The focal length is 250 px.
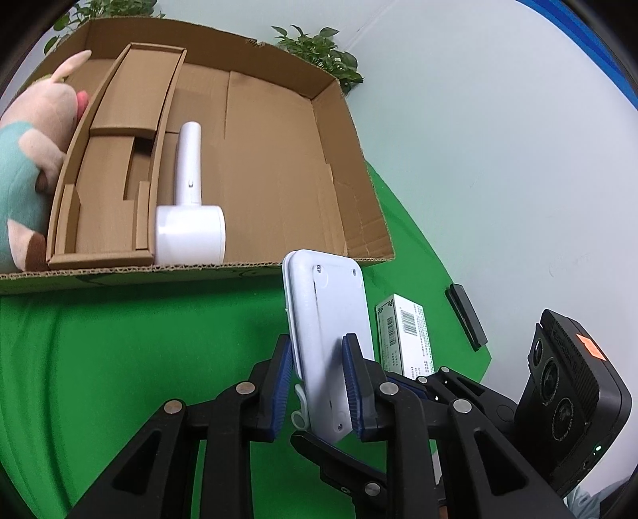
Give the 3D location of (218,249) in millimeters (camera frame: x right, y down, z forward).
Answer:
(-71, -20, 166)

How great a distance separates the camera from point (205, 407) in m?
0.07

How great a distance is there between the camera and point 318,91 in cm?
33.6

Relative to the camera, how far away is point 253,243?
23.4cm

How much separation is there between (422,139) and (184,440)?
2.586 ft

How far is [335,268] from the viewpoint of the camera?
14.2 cm

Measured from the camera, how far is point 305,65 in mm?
272

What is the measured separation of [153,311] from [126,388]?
0.06 meters

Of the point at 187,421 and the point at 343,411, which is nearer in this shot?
the point at 187,421

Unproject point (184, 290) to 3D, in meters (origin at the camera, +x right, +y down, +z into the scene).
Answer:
(-0.109, 0.011, 0.181)

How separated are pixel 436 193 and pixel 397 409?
2.183 ft

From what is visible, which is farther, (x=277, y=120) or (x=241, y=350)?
(x=277, y=120)

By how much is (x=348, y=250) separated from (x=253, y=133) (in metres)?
0.20

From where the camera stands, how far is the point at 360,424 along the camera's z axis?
67 mm

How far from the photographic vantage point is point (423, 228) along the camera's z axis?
0.64 metres

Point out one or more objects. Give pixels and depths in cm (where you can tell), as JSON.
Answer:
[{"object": "cardboard insert", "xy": [115, 176]}, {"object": "open cardboard box", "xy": [358, 192], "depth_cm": 30.6}, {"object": "white handheld appliance", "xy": [186, 216], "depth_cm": 15.3}, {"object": "white barcoded carton", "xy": [402, 335], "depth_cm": 25.5}, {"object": "small black bar", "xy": [467, 315], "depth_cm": 45.4}, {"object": "plush toy", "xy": [27, 168]}]

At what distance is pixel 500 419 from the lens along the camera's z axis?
0.10 m

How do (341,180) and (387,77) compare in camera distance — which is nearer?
(341,180)
